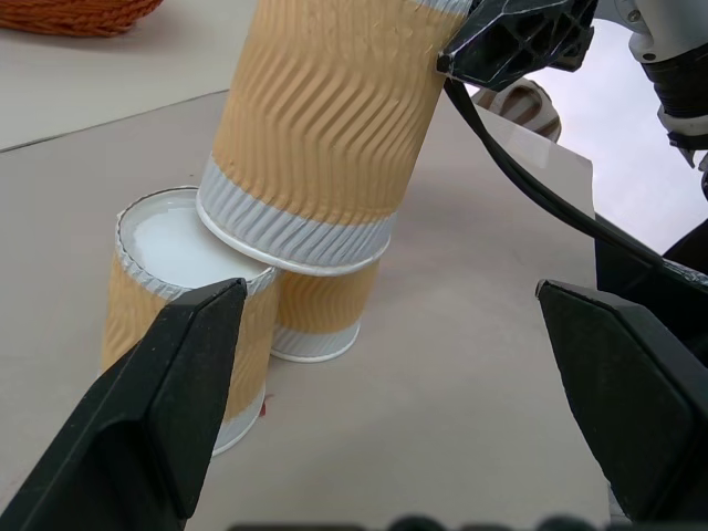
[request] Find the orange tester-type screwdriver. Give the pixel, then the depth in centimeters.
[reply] no orange tester-type screwdriver in view
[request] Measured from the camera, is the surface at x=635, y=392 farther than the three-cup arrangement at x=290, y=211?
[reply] no
